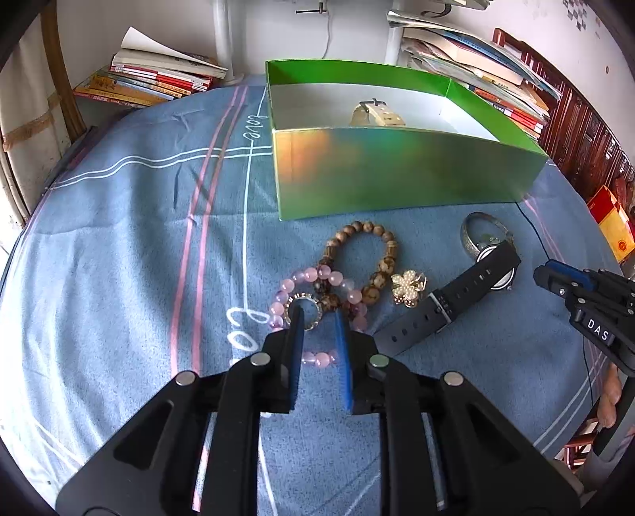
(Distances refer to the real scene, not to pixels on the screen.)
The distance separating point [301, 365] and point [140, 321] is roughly 11 cm.
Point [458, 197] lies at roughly 19 cm from the camera.
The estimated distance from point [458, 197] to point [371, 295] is 13 cm.
